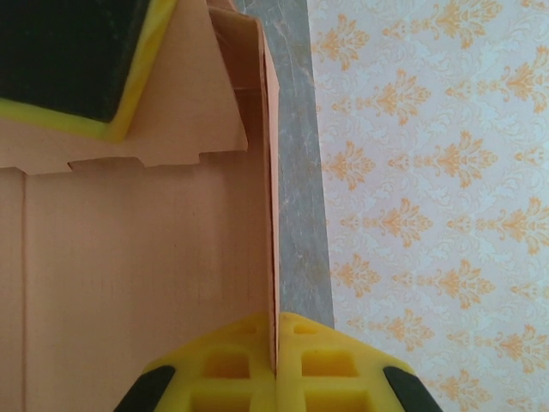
<question>How far off is the paper box at pixel column 146, row 283 from whoever took this picture in millimetres? Answer in JSON.</question>
<answer>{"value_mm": 129}</answer>
<question>What's the as-the-crow-flies distance from the paper box at pixel column 146, row 283 to the spot at column 302, row 75 in millimetres? Answer in JSON.</question>
<answer>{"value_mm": 306}</answer>
<question>how far between the spot at column 456, row 219 and the spot at column 151, row 284
(Unit: millimetres) Answer in JSON.</question>
<answer>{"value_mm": 349}</answer>
<question>What is the distance between the camera and the spot at column 167, row 318 in millimetres? Answer in JSON.</question>
<answer>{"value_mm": 128}</answer>
<question>How far away does the spot at column 456, row 219 sit from the point where this was shot in millimetres? Answer in JSON.</question>
<answer>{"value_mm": 373}</answer>
<question>How far is the spot at column 302, row 75 beyond the spot at column 151, row 284 as seen from the camera in millimetres? Answer in JSON.</question>
<answer>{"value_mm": 241}</answer>
